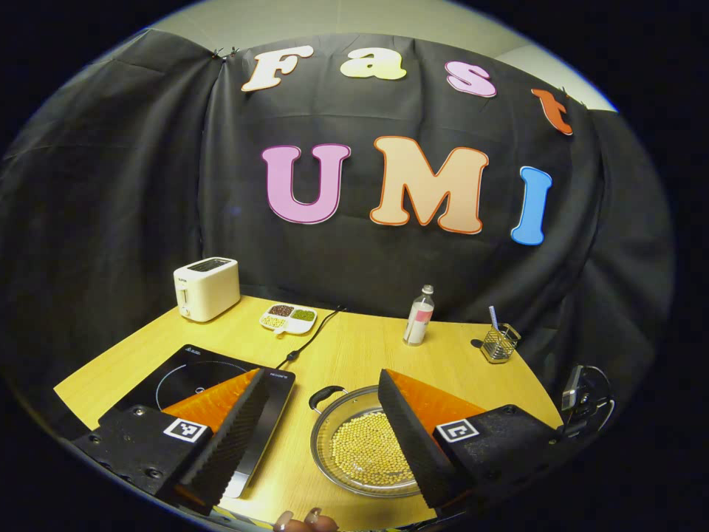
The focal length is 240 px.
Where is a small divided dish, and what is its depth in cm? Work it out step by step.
Pixel: (289, 318)
Endpoints: (260, 319), (316, 319)
Span in pixels = 316 - 260 = 56 px
Physical span ≈ 16.1 cm
Distance = focal length * physical span / span in pixels = 240 * 16.1 / 56 = 69.0 cm
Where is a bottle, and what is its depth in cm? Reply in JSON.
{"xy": [419, 324], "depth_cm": 56.2}
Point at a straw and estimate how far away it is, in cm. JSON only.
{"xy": [494, 318], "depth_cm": 50.4}
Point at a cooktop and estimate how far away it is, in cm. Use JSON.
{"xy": [187, 373], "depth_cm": 35.1}
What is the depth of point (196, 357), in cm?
39.8
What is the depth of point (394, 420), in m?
0.10
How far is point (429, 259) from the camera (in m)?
0.66
